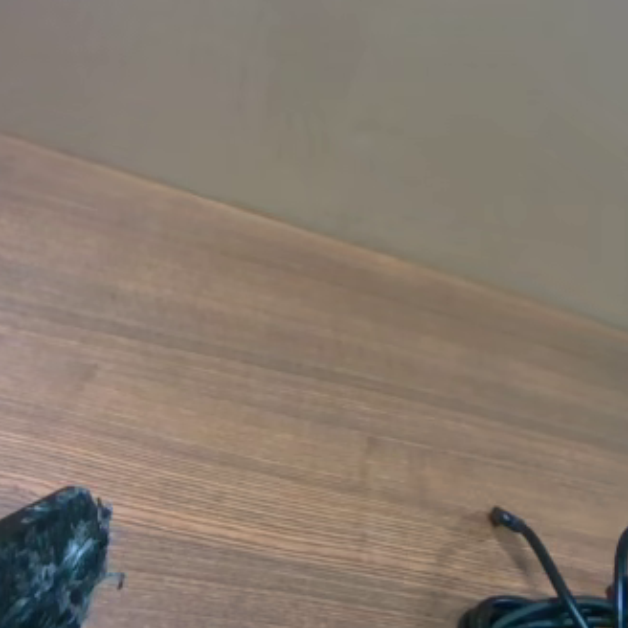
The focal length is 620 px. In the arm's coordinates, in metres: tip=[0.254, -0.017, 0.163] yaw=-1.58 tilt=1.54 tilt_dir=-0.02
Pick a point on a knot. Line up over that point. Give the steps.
Knot: at (596, 602)
Going straight down, the gripper lands: below the image
Gap right in the image ≈ 0.153 m
Gap up in the image ≈ 0.126 m
Image right, in the arm's axes = (cos(yaw), sin(yaw)) = (cos(-1.58), sin(-1.58)) = (-0.009, -1.000)
Image up, in the arm's axes = (-sin(yaw), cos(yaw)) = (1.000, -0.009)
Move = gap right × image right + gap up × image up = 0.153 × (-0.009, -1.000) + 0.126 × (1.000, -0.009) = (0.125, -0.154) m
Goal = tip + move = (0.254, -0.017) + (0.125, -0.154) = (0.379, -0.171) m
Distance to move = √(0.125² + (-0.154)²) = 0.198 m
Lined up already (within 0.02 m)? 0.198 ≥ 0.02, so no
